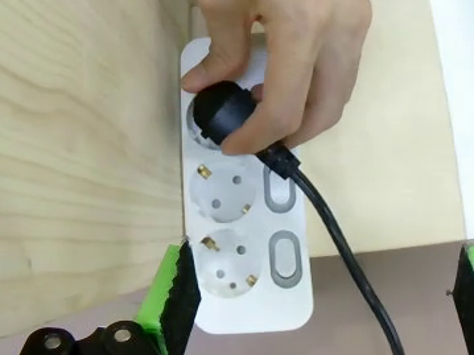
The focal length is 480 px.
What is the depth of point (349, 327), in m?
0.335
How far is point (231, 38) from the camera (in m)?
0.228
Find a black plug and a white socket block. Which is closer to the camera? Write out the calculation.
Black plug: pixel (222, 106), depth: about 22.6 cm
White socket block: pixel (246, 221), depth: about 26.3 cm
Comparison: 22.6 < 26.3
Closer to the camera: black plug
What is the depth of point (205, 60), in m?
0.241
